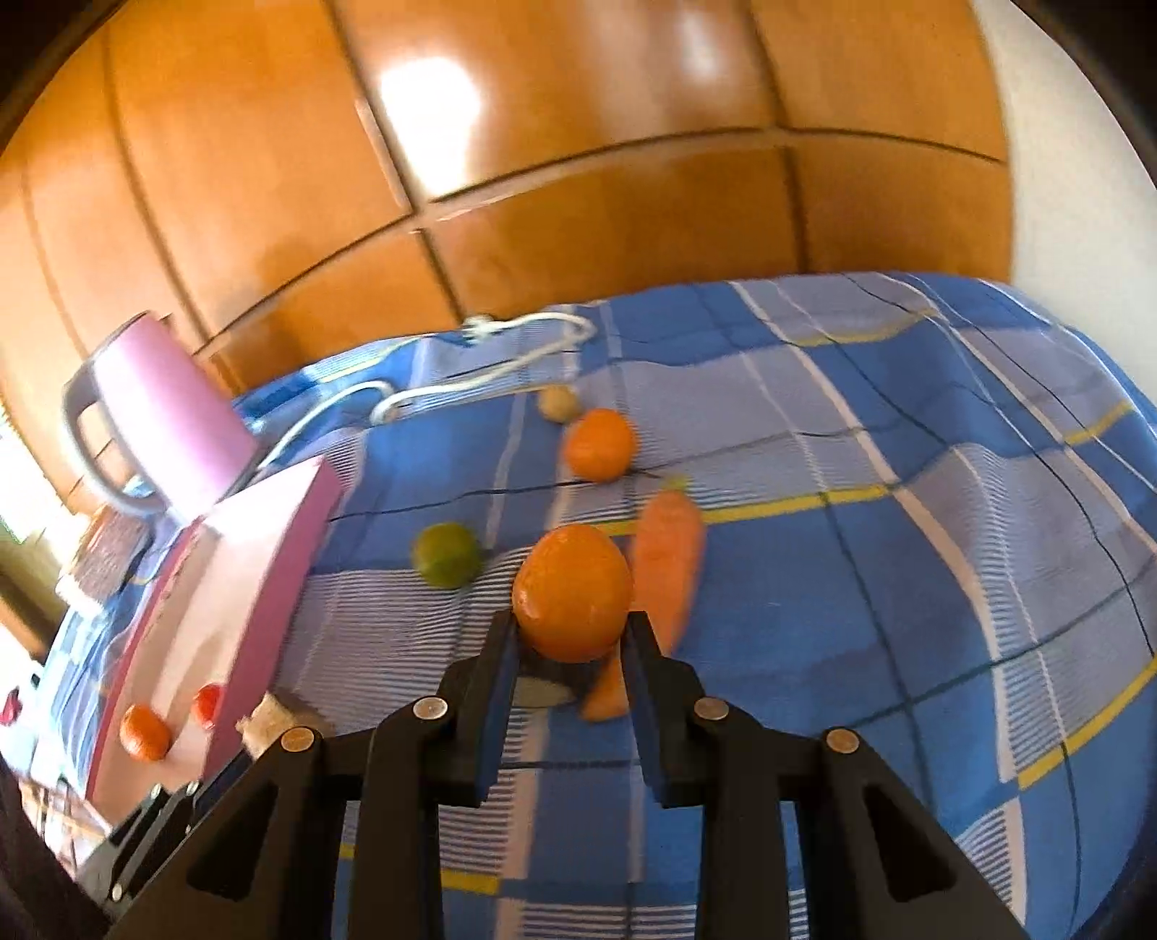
The side of the image the carrot must move toward to reach the blue checked cloth at (922, 471) is the right.
The blue checked cloth at (922, 471) lies, in relation to the round orange at (600, 445), on the right side of it in the image.
